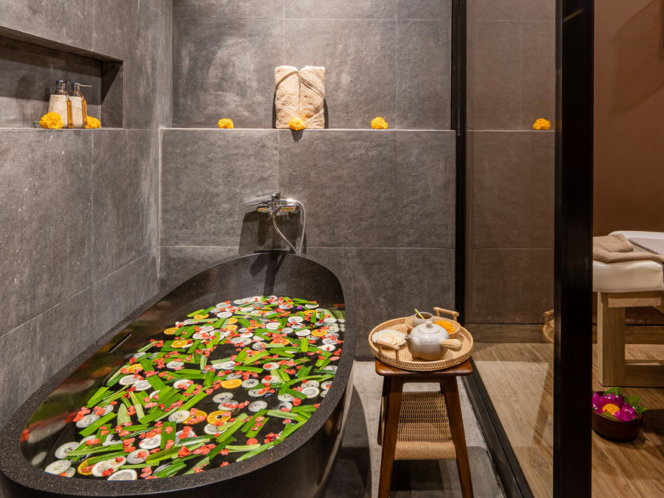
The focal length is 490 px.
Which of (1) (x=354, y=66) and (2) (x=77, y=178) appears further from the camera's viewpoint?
(1) (x=354, y=66)

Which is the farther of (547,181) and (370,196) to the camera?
(370,196)

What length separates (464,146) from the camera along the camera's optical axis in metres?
3.05

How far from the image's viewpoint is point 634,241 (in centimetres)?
243

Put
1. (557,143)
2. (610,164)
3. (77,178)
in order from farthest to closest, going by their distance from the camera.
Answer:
(610,164), (77,178), (557,143)

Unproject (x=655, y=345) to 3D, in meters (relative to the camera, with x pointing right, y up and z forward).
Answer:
(2.00, -0.60, 2.93)

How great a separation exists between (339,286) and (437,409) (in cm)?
82

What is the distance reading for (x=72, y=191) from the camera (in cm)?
216

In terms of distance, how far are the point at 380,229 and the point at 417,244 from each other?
0.27 meters

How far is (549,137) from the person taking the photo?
142 centimetres

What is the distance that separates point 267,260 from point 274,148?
75 centimetres

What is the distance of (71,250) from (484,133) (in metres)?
1.98

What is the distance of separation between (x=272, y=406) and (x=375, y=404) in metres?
1.10

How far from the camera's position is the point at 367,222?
3.25m

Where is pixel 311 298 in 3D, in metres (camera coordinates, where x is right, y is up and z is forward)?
(-0.12, -0.29, 2.94)

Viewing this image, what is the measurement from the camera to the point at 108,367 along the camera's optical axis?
74.1 inches

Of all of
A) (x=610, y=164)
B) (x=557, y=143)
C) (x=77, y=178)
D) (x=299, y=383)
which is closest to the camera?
(x=557, y=143)

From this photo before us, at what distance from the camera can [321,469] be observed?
1276 mm

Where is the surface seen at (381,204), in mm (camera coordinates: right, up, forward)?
(335, 295, 3226)

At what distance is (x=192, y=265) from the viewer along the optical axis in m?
3.36

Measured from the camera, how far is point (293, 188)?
3.25 m

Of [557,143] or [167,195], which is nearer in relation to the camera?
[557,143]

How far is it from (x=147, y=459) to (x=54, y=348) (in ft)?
3.14
